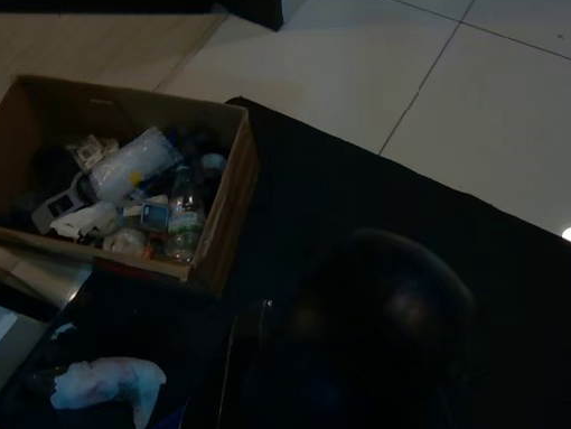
The camera sees the spot at pixel (109, 365) at a depth of 22.8in.
From where the picture was taken, the spot at pixel (185, 315) is about 26.4in away.
The segment joining the spot at pixel (118, 363) and the spot at pixel (214, 75) has a length of 22.0in.
Of the spot at pixel (483, 108) and the spot at pixel (212, 236), the one nearer the lens is the spot at pixel (212, 236).
